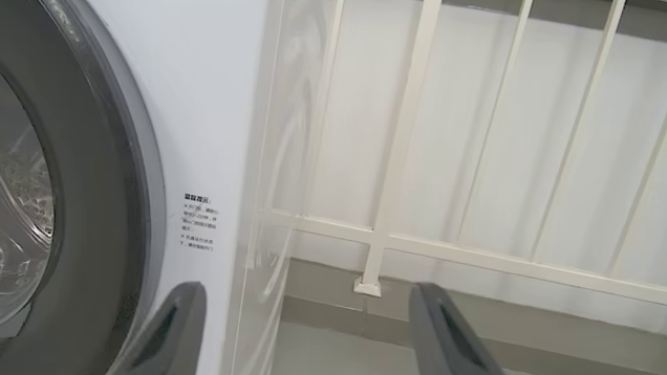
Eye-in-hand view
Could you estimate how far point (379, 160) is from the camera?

It's roughly 127.3 cm from the lens.

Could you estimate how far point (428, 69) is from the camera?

It's roughly 124.1 cm from the lens.

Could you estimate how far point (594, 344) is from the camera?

It's roughly 130.4 cm from the lens.

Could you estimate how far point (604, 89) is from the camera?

It's roughly 127.0 cm from the lens.

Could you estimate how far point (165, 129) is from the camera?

It's roughly 39.8 cm from the lens.

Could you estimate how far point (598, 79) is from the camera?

It's roughly 116.1 cm from the lens.

